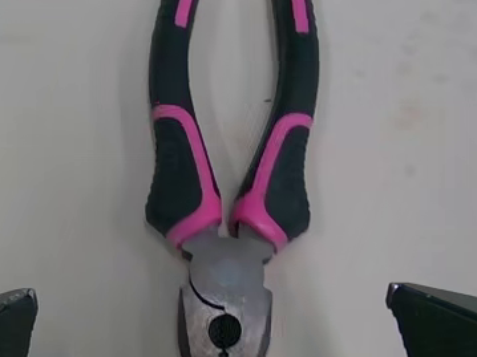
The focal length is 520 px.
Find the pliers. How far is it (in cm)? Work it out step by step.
Pixel: (226, 299)
Opposite edges: (150, 190), (307, 198)
Span in pixels = sqrt((307 - 150)^2 + (198 - 190)^2) = 157 px
True span ≈ 4.9 cm
Depth = focal length * true span / span in pixels = 520 * 4.9 / 157 = 16.2 cm
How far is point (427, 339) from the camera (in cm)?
8.9
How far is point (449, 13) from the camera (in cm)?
21.0
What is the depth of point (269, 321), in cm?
15.3
